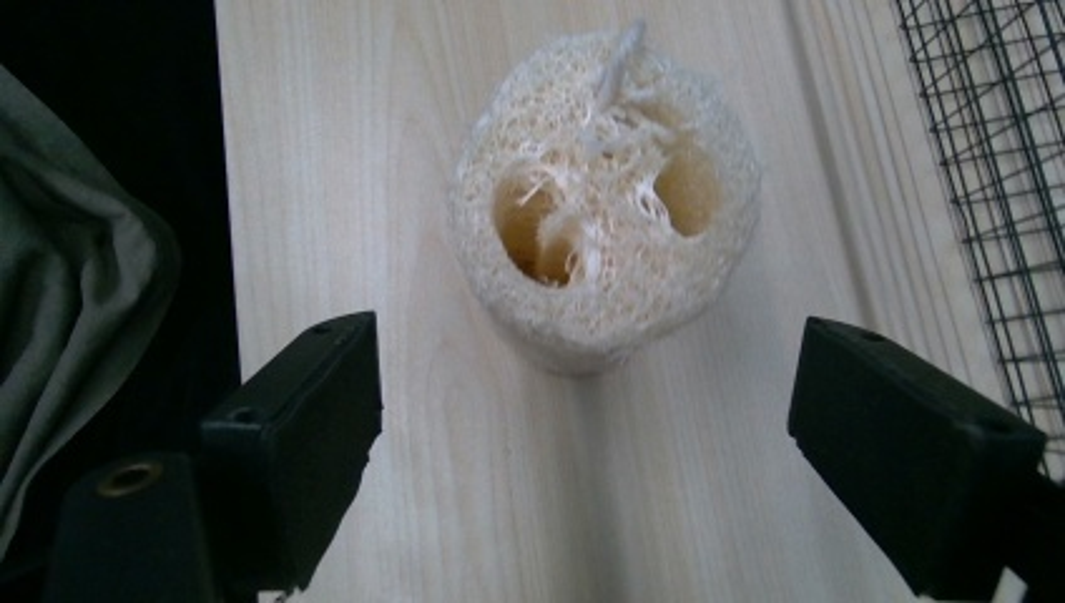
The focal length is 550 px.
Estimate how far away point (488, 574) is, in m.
0.169
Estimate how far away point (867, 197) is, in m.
0.184
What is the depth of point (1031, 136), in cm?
18.4
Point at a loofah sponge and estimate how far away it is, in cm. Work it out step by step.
Pixel: (604, 209)
Endpoints: (470, 281), (727, 110)
Apparent size = sqrt((727 - 470)^2 + (281 - 110)^2) = 309 px
Physical size ≈ 5.9 cm
Distance = focal length * physical size / apparent size = 550 * 5.9 / 309 = 10.5 cm
